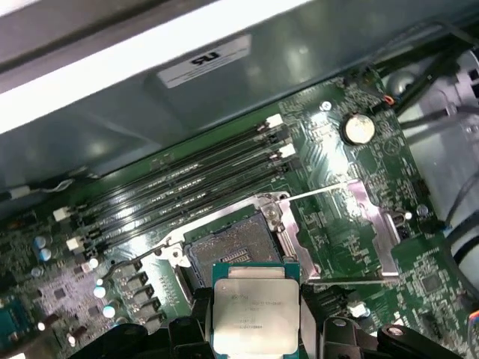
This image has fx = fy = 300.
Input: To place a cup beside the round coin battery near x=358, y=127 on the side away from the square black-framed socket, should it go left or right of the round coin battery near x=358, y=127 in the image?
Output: Right
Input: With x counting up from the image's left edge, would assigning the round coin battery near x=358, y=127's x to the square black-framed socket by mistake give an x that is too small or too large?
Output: Too large
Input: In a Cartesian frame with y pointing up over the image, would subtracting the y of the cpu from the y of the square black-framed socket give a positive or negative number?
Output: Positive
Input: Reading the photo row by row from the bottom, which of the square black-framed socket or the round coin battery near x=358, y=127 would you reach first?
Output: The square black-framed socket
